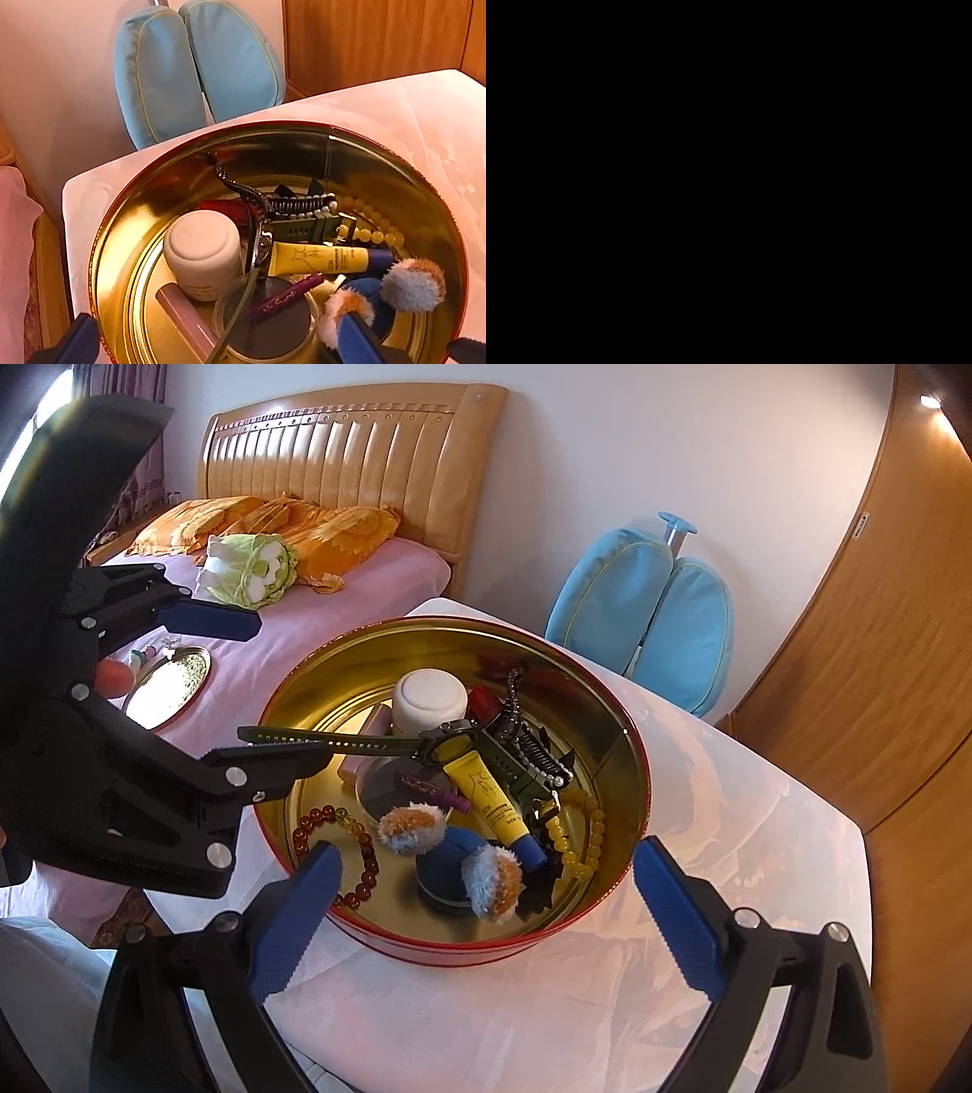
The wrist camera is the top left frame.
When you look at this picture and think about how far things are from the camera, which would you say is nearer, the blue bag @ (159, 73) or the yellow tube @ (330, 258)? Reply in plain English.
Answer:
That's the yellow tube.
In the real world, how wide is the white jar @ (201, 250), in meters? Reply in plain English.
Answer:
I'd put it at 0.056 m.
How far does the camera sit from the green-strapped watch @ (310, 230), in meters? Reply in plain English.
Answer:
Approximately 0.267 m.
